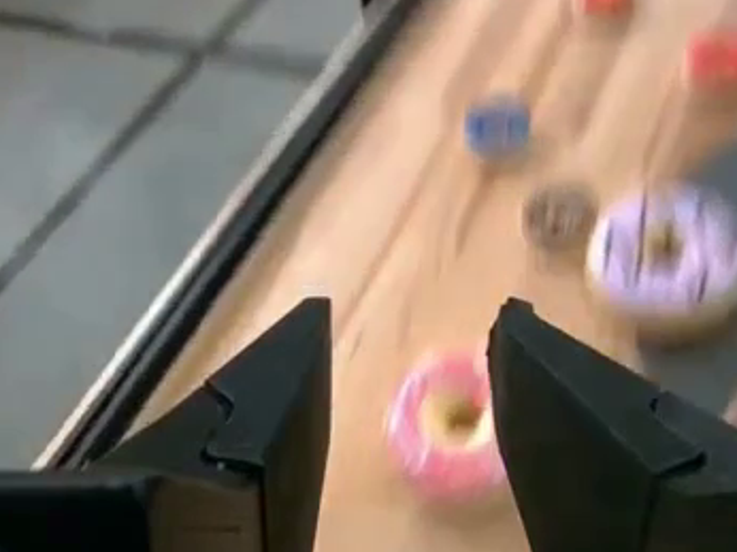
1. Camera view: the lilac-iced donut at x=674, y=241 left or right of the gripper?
right
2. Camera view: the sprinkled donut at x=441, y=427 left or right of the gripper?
right
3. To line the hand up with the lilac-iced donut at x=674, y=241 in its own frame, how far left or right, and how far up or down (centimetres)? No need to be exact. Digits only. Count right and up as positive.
(16, -9)
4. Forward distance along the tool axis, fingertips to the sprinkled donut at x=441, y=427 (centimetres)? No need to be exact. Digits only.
20
